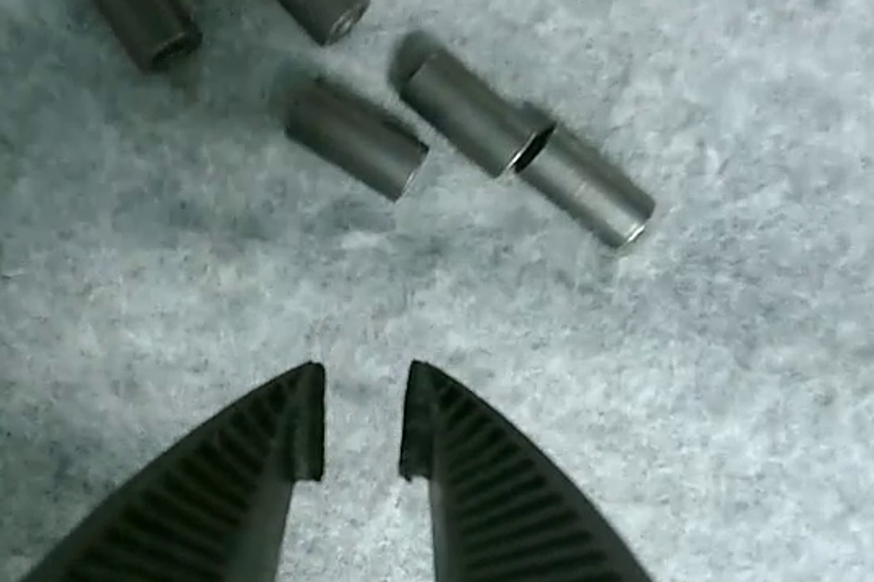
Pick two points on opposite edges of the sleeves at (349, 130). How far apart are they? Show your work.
True size: about 3.7 cm
Edges: (292, 95), (414, 171)
Size in pixels = sqrt((414 - 292)^2 + (171 - 95)^2) = 144 px
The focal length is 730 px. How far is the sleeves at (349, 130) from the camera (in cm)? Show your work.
Distance = focal length * true size / size in pixels = 730 * 3.7 / 144 = 18.8 cm
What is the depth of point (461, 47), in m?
0.198
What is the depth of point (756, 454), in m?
0.204
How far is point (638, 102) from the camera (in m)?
0.202
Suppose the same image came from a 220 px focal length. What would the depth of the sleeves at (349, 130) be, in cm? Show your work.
Distance = focal length * true size / size in pixels = 220 * 3.7 / 144 = 5.7 cm
